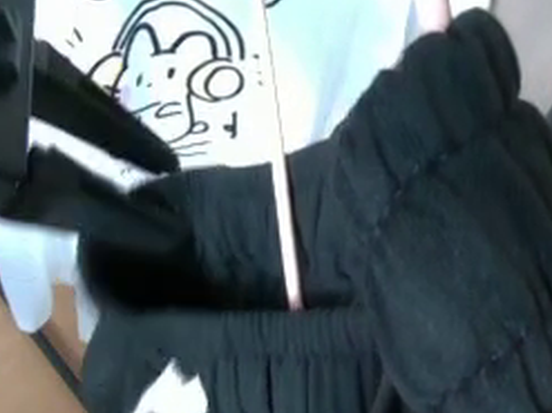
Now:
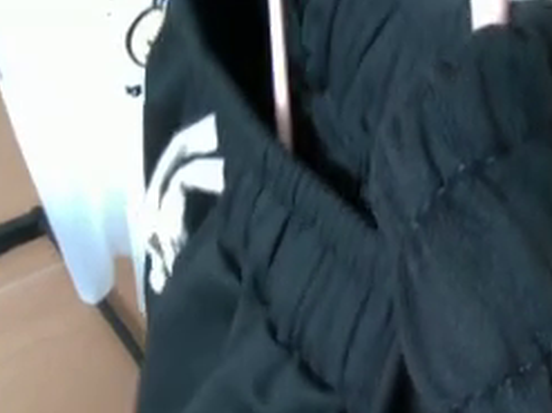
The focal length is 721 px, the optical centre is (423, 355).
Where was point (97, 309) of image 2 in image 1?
[30, 337]
